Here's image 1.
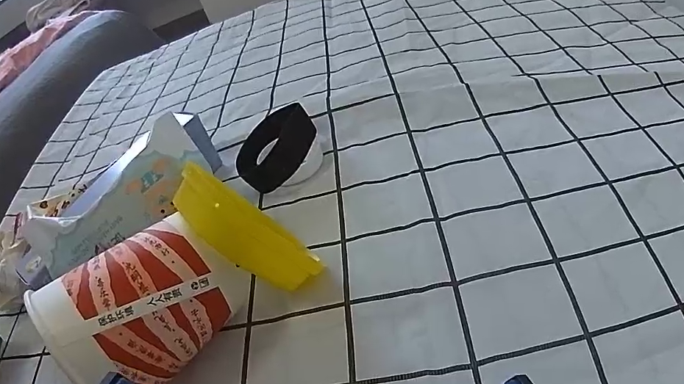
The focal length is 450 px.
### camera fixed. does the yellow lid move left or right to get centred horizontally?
right

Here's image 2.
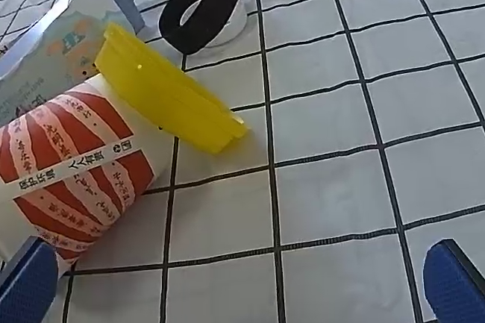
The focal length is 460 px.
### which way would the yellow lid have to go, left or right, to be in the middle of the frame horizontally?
right

